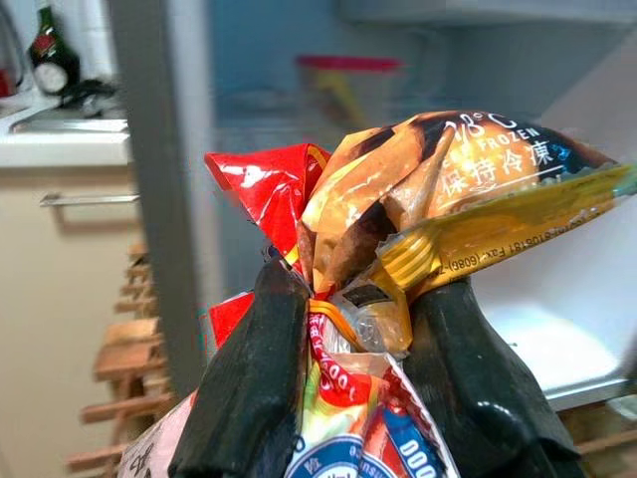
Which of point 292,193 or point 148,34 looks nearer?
point 292,193

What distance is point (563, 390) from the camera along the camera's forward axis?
34.8 centimetres

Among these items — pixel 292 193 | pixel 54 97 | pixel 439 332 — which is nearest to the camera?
pixel 439 332

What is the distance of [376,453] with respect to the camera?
6.3 centimetres

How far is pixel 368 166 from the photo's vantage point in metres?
0.080

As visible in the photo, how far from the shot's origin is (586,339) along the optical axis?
0.396m

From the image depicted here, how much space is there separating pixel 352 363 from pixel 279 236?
3.3 centimetres

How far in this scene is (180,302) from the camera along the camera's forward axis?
0.214 meters

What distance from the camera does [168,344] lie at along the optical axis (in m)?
0.227

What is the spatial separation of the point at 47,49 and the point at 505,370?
1.123 metres

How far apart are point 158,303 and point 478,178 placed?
18.5 cm

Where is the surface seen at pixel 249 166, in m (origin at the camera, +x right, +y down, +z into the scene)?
(-0.018, -0.018, 0.101)

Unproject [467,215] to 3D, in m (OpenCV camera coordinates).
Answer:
(0.025, -0.004, 0.070)

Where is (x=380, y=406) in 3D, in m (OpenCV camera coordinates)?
(0.010, 0.028, 0.067)

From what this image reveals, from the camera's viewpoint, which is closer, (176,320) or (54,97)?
(176,320)

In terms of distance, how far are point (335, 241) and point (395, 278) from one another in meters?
0.013

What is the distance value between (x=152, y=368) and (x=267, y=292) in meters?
0.368

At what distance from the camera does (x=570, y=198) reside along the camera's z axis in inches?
2.82

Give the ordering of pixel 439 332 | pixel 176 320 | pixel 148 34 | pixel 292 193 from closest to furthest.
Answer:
pixel 439 332
pixel 292 193
pixel 148 34
pixel 176 320

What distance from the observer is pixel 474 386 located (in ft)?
0.196

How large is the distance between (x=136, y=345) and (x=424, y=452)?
41.7cm

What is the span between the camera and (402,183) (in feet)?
0.244
